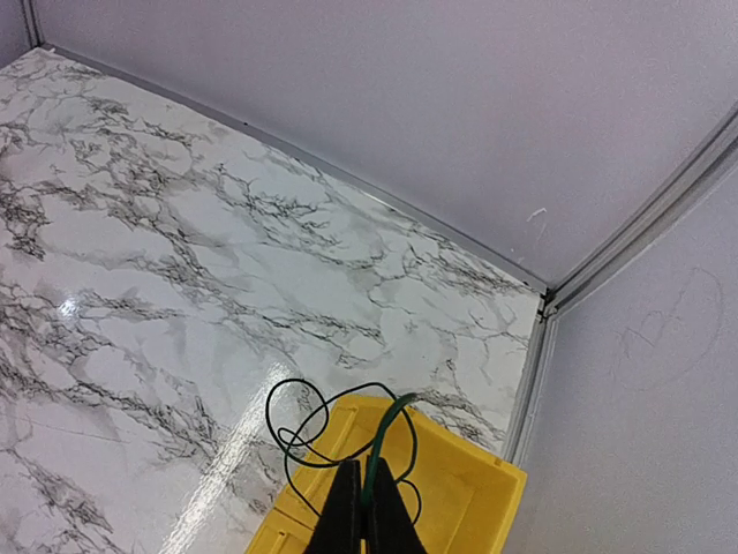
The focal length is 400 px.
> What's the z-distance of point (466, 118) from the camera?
42.2 cm
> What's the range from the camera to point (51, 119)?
47.7 cm
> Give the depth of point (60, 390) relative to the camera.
30.2 cm
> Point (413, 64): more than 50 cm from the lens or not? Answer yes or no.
no
